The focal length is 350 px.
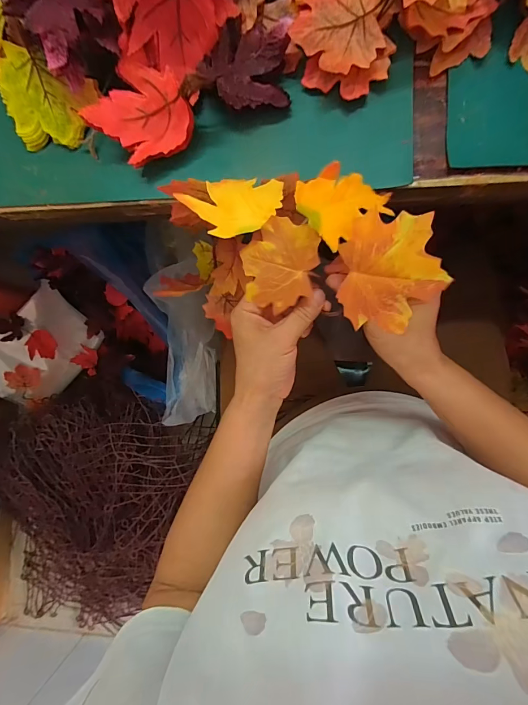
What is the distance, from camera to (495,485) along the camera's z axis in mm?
260

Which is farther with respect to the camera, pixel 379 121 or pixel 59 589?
pixel 59 589

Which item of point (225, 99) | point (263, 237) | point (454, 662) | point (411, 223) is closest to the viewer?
point (454, 662)

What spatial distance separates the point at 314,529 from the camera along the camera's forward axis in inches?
9.66

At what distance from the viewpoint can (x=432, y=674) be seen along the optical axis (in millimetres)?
166

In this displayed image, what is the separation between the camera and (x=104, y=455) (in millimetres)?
949

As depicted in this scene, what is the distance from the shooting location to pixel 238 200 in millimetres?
300

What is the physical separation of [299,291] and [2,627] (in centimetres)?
151.4

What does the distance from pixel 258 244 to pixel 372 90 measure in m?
0.204

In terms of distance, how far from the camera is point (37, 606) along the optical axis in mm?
1117

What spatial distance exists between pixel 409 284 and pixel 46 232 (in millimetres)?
798

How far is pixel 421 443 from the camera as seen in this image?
1.045 ft

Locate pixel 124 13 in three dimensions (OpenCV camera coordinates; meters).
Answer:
(-0.120, -0.292, 0.299)

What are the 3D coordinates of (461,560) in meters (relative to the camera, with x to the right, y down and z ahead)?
(0.119, 0.125, 0.209)

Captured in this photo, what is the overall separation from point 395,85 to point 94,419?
962mm

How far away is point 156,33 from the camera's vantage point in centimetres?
32.4

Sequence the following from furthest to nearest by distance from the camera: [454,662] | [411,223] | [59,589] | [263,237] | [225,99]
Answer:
[59,589]
[225,99]
[263,237]
[411,223]
[454,662]

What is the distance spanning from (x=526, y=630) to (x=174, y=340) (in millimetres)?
632

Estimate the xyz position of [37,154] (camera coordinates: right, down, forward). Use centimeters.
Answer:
(-24.5, -21.4, 37.6)

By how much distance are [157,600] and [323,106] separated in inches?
19.52

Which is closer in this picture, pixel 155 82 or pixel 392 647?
pixel 392 647

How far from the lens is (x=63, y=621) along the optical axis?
113.1cm

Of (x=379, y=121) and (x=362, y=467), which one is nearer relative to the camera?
(x=362, y=467)
